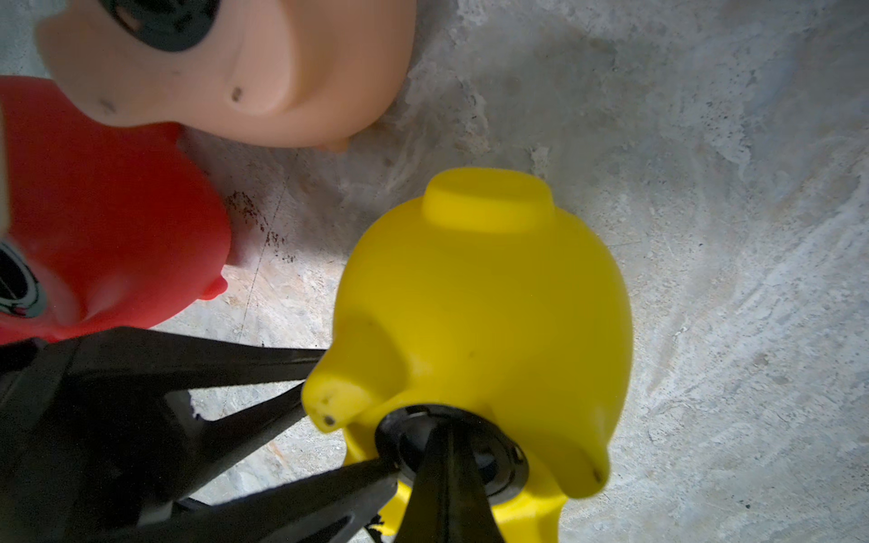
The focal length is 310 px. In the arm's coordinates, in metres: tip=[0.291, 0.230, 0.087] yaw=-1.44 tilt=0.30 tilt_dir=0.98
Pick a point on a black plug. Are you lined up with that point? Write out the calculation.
Black plug: pixel (501, 465)
Where the gripper would land: (477, 322)
Offset right in the image ≈ 0.018 m
Offset up in the image ≈ 0.003 m
Image right, in the arm's axes = (cos(yaw), sin(yaw)) = (cos(-1.44), sin(-1.44)) = (0.130, -0.991)
Image up, in the arm's axes = (-sin(yaw), cos(yaw)) = (0.991, 0.130)
Move = offset right × image right + offset up × image up = 0.018 × (0.130, -0.991) + 0.003 × (0.991, 0.130) = (0.005, -0.017) m
New position = tip + move = (0.291, 0.230) + (0.005, -0.017) = (0.296, 0.213) m
Length of the move = √(0.005² + (-0.017)²) = 0.018 m
Lined up (within 0.02 m)? 0.018 < 0.02, so yes
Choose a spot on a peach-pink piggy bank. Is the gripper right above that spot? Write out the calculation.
Peach-pink piggy bank: pixel (263, 71)
Where the gripper would land: (477, 322)
Offset right in the image ≈ -0.043 m
Offset up in the image ≈ 0.097 m
Image right, in the arm's axes = (cos(yaw), sin(yaw)) = (cos(-1.44), sin(-1.44)) = (0.130, -0.991)
Image up, in the arm's axes = (-sin(yaw), cos(yaw)) = (0.991, 0.130)
Move = offset right × image right + offset up × image up = -0.043 × (0.130, -0.991) + 0.097 × (0.991, 0.130) = (0.091, 0.055) m
New position = tip + move = (0.291, 0.230) + (0.091, 0.055) = (0.382, 0.285) m
Length of the move = √(0.091² + 0.055²) = 0.106 m
Lined up (within 0.02 m)? 0.106 ≥ 0.02, so no
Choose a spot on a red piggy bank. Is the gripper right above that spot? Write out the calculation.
Red piggy bank: pixel (103, 226)
Where the gripper would land: (477, 322)
Offset right in the image ≈ -0.148 m
Offset up in the image ≈ 0.056 m
Image right, in the arm's axes = (cos(yaw), sin(yaw)) = (cos(-1.44), sin(-1.44)) = (0.130, -0.991)
Image up, in the arm's axes = (-sin(yaw), cos(yaw)) = (0.991, 0.130)
Move = offset right × image right + offset up × image up = -0.148 × (0.130, -0.991) + 0.056 × (0.991, 0.130) = (0.036, 0.154) m
New position = tip + move = (0.291, 0.230) + (0.036, 0.154) = (0.327, 0.384) m
Length of the move = √(0.036² + 0.154²) = 0.158 m
Lined up (within 0.02 m)? 0.158 ≥ 0.02, so no
